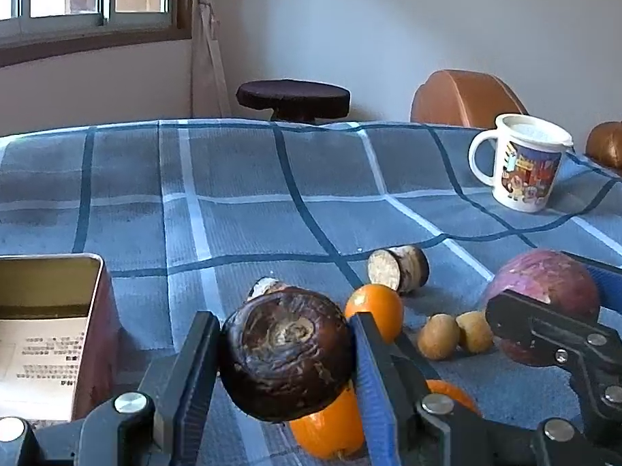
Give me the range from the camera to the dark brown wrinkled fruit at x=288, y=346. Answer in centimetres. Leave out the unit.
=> 10.6
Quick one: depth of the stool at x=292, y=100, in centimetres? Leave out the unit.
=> 210.3
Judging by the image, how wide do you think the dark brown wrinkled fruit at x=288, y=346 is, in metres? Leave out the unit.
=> 0.037
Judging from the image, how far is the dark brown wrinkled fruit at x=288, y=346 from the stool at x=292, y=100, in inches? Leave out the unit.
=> 82.4
